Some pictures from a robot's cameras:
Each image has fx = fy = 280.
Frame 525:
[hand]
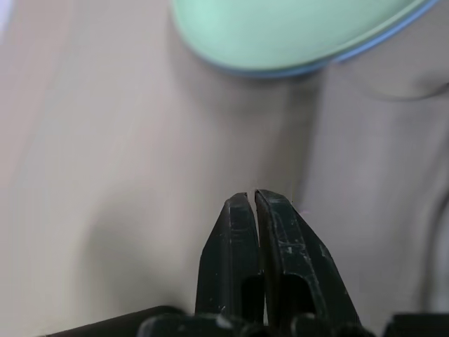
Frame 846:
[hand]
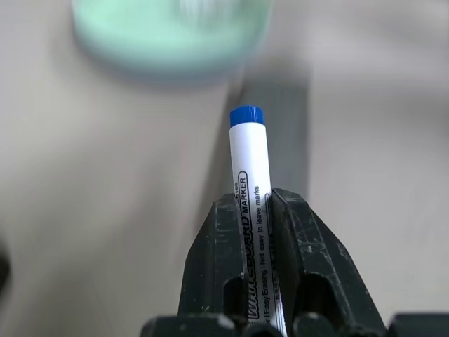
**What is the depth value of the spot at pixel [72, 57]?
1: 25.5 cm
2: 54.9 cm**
1: 25.5 cm

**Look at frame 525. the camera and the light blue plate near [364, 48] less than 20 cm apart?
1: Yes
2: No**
1: Yes

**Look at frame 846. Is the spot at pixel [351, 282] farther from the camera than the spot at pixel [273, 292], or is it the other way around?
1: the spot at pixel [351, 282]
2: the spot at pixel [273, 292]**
2: the spot at pixel [273, 292]

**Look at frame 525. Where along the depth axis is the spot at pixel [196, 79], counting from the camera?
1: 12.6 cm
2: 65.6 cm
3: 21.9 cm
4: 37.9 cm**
3: 21.9 cm

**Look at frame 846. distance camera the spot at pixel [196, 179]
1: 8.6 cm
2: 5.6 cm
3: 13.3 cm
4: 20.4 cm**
4: 20.4 cm

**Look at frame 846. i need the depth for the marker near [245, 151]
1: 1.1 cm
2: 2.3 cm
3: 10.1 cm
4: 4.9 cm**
3: 10.1 cm

